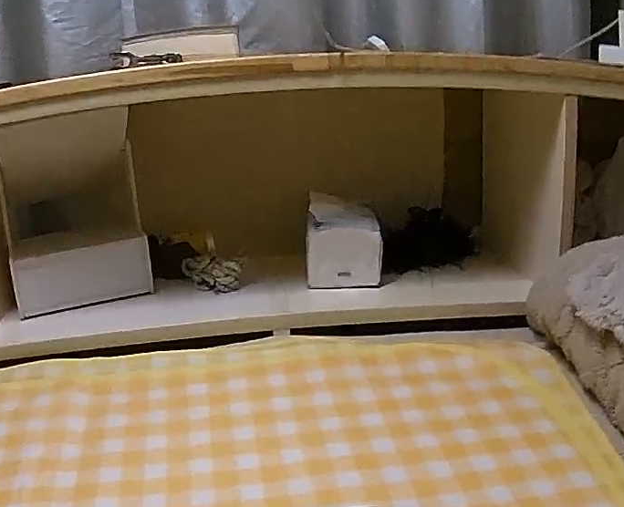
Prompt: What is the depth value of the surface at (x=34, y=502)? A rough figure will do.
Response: 50 cm

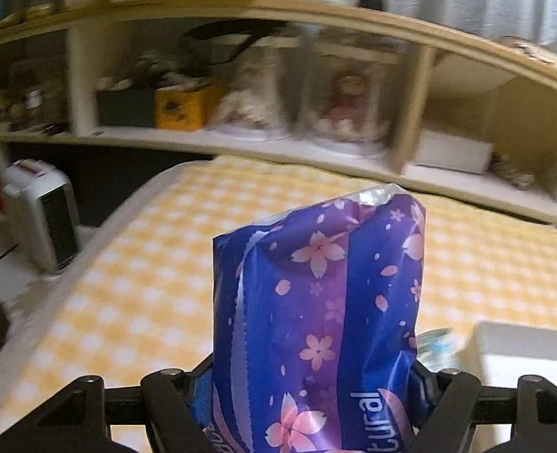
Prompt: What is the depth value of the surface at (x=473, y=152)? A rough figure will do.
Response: 71 cm

